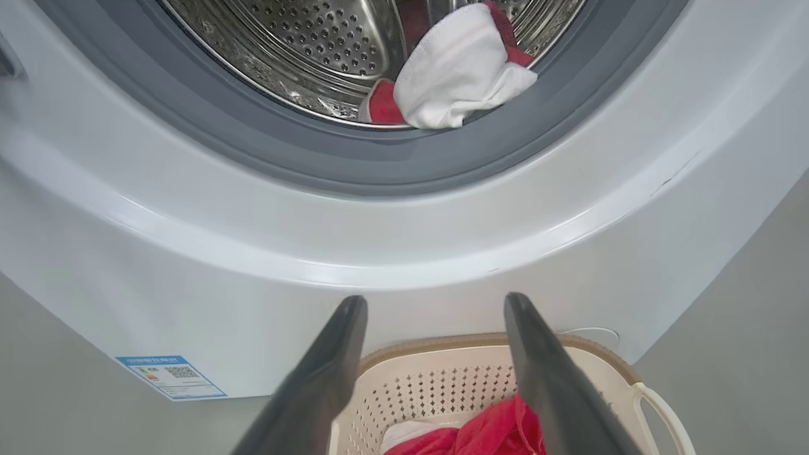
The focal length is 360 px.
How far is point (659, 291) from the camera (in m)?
0.34
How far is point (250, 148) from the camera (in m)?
0.23
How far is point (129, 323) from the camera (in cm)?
30.5
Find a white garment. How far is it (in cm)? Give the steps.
Position in the image: (459, 79)
Edge pixels: (402, 113), (501, 41)
Apparent size = √((501 - 402)² + (113 - 41)²) = 122 px
True size ≈ 9.2 cm
Distance = focal length · true size / apparent size = 360 · 9.2 / 122 = 27.1 cm
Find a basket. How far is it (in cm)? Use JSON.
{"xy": [433, 380], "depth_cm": 40.2}
